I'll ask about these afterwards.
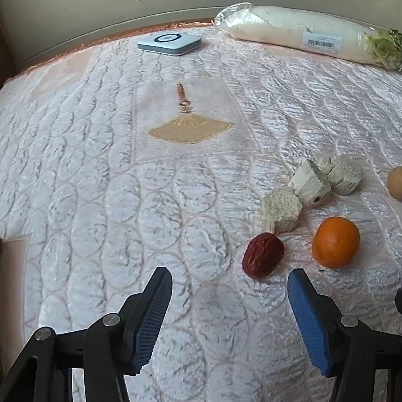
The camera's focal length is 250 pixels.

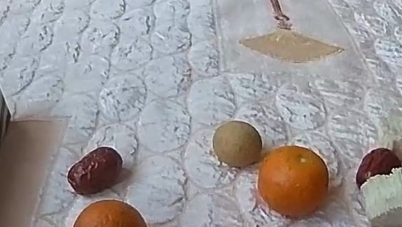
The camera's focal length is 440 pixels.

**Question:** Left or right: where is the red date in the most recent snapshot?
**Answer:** left

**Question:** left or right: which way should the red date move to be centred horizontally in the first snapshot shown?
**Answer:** left

